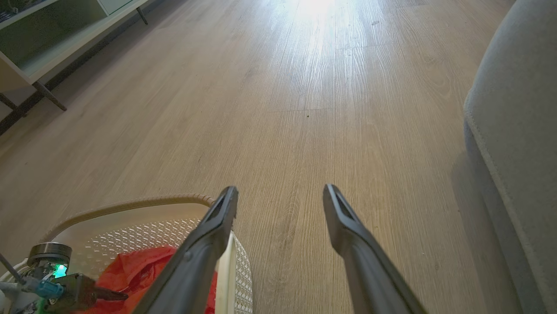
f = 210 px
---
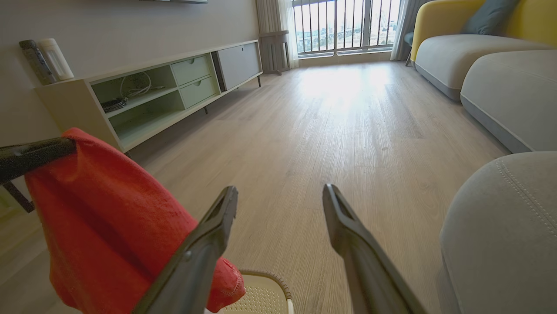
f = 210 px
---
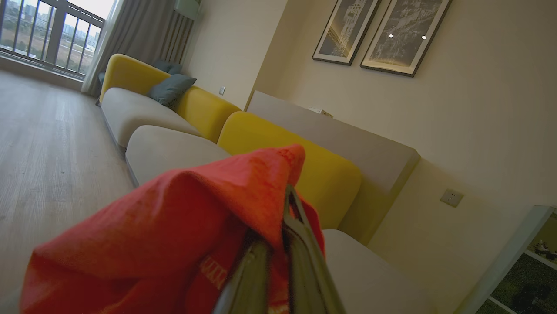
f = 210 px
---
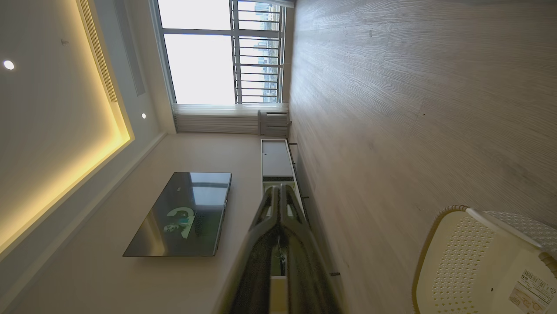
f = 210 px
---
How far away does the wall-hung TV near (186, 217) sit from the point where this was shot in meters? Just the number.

2.007

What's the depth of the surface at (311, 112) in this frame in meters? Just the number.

2.140

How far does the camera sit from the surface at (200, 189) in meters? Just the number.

2.364

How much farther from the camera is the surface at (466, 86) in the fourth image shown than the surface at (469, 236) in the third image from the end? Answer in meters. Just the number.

0.143

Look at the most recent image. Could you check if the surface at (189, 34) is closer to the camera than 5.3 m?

Yes.

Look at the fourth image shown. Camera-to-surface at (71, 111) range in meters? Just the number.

1.999

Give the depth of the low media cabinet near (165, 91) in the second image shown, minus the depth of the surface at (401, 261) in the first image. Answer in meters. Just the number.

1.031

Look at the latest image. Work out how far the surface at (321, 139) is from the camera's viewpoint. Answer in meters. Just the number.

1.807

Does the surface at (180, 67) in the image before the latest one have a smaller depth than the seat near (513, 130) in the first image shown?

No.

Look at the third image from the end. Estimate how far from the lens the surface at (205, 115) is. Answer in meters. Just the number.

1.953

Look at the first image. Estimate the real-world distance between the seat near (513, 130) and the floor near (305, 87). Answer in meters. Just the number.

0.481

